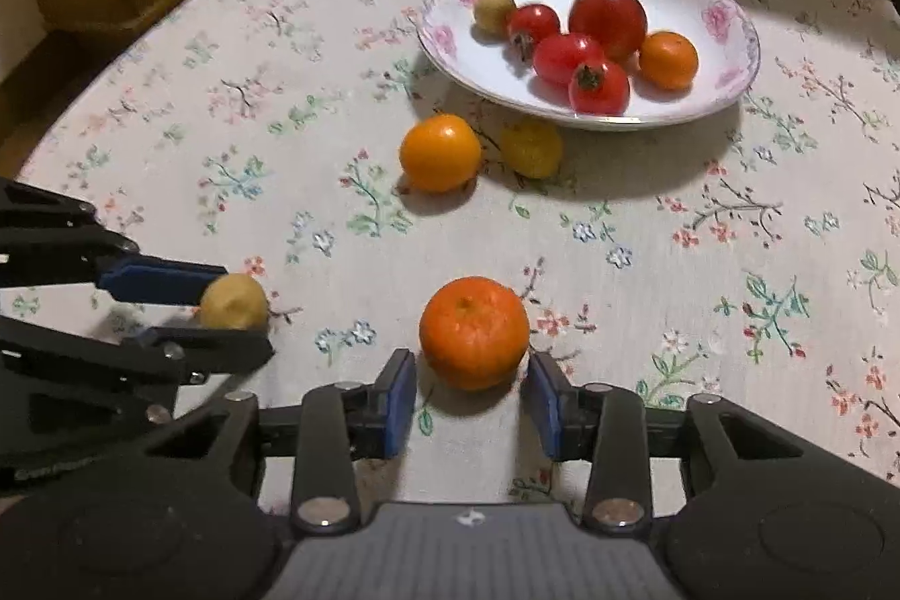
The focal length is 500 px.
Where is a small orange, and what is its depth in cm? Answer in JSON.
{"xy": [474, 324], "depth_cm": 15.3}
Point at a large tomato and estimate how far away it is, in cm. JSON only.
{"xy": [605, 12], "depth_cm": 22.5}
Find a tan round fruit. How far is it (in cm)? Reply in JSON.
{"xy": [232, 303], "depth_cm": 17.2}
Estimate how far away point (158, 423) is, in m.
0.108
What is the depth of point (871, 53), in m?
0.255
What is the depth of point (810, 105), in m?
0.234
